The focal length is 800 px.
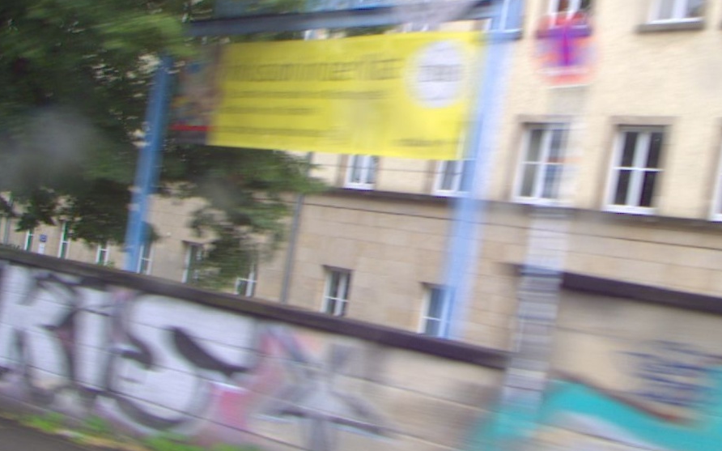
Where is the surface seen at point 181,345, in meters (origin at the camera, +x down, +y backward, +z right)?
(0.91, -6.33, -1.38)

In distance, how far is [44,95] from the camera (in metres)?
11.8

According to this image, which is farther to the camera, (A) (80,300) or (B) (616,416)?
(A) (80,300)

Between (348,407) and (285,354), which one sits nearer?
(348,407)

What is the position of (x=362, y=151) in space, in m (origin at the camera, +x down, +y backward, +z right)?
(-0.61, -7.08, 0.03)

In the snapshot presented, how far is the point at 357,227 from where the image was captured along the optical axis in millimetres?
21311

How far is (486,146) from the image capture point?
631 cm

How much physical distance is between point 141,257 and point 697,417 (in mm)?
6298

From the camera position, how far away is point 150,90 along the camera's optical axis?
10151 mm

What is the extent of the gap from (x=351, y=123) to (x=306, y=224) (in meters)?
15.5

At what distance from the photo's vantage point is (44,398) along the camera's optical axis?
278 inches

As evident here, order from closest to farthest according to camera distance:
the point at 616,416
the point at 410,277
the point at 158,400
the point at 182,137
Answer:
the point at 616,416 < the point at 158,400 < the point at 182,137 < the point at 410,277

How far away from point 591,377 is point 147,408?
3613mm

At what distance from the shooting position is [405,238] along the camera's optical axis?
66.2ft

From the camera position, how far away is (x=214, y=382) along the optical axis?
618cm

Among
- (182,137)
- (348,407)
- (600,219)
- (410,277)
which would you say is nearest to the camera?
(348,407)

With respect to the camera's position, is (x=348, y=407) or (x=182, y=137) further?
(x=182, y=137)

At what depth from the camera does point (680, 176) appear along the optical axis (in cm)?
1574

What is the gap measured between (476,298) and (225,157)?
10.00 metres

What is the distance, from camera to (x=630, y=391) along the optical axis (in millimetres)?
4544

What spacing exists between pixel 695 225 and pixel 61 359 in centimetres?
1218

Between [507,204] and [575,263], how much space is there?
2311 millimetres

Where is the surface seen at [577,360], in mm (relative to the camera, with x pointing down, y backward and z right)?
(792, -4753, 1330)
